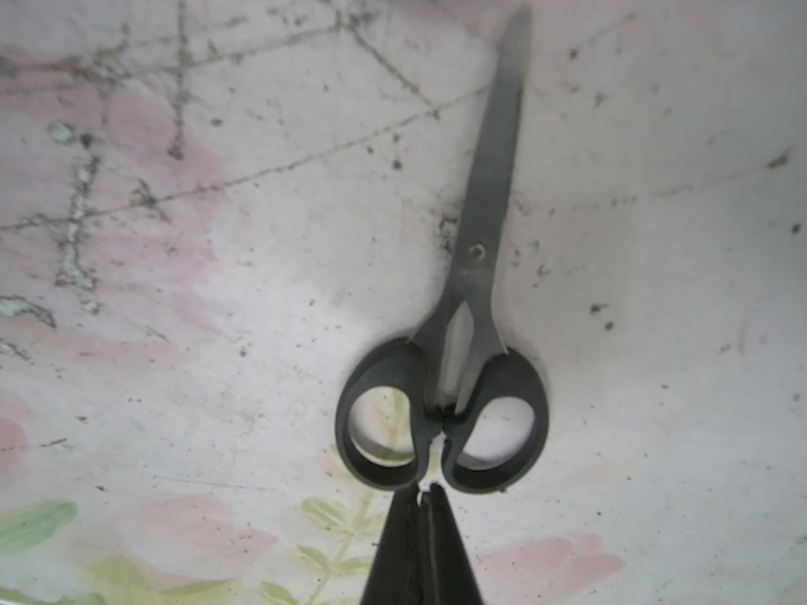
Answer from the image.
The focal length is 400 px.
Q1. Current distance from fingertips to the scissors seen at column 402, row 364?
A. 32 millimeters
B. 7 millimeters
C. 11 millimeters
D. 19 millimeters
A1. A

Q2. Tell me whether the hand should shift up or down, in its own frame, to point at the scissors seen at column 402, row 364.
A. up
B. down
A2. A

